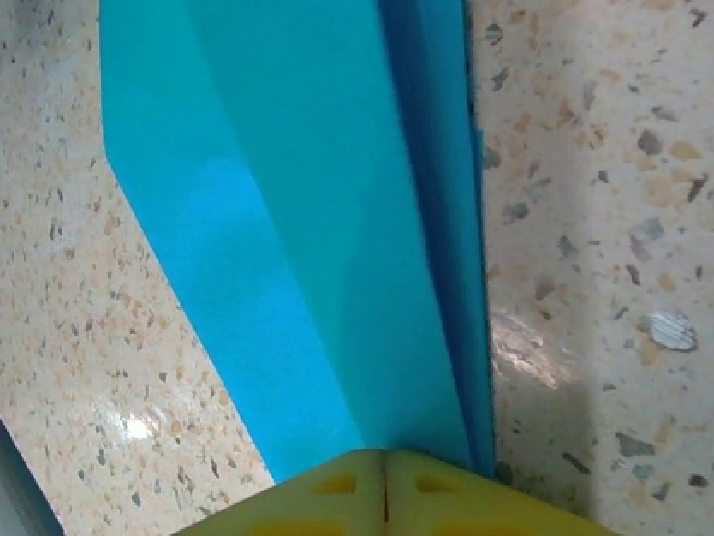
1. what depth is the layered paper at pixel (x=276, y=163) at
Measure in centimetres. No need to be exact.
It's 11 centimetres away.
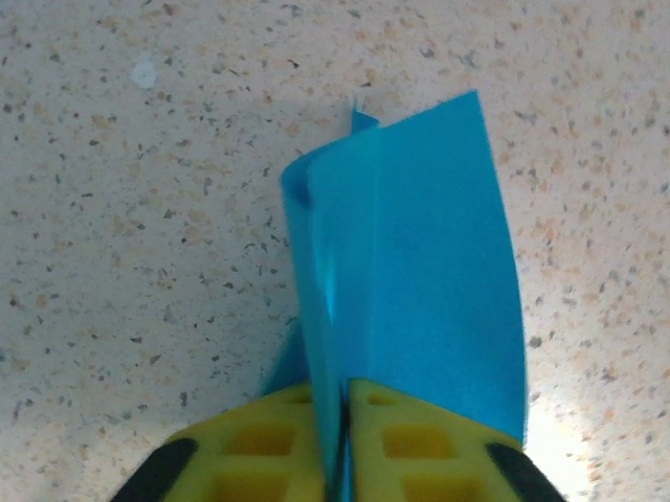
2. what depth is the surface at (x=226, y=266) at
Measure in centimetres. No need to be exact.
It's 12 centimetres away.
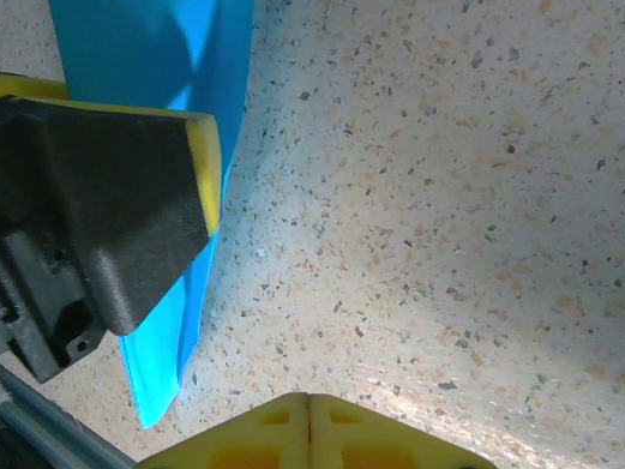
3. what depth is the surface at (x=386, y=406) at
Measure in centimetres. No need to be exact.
It's 16 centimetres away.
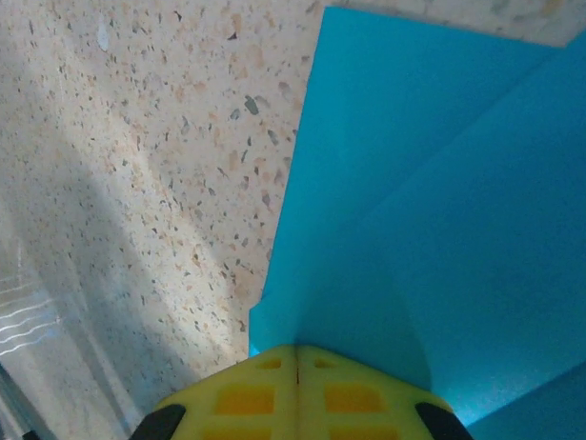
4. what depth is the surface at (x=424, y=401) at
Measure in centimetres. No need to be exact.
It's 6 centimetres away.
